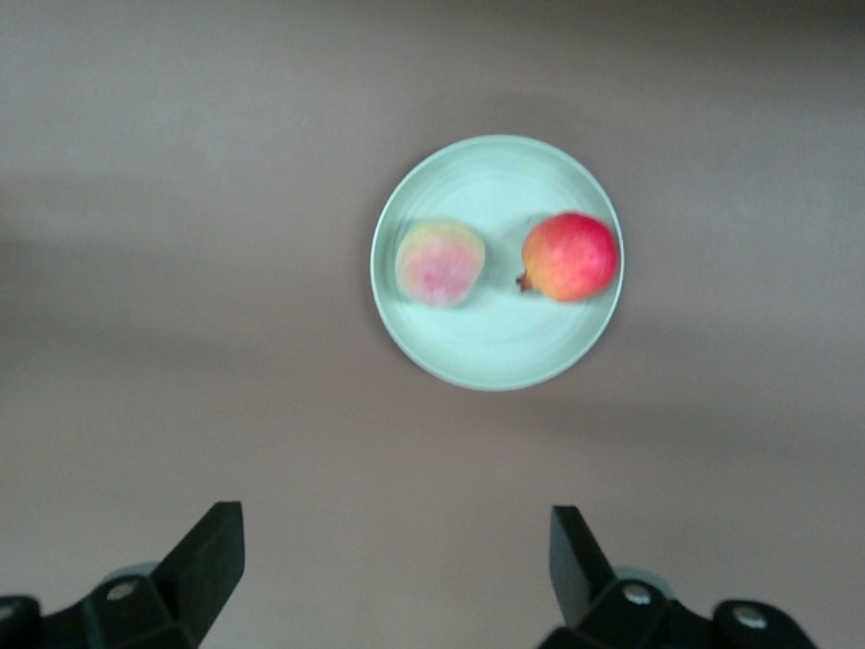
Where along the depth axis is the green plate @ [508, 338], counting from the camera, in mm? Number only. 502
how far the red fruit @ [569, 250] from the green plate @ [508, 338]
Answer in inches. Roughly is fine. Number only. 5
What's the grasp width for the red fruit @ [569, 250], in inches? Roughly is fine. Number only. 3
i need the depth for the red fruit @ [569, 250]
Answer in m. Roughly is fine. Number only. 0.42
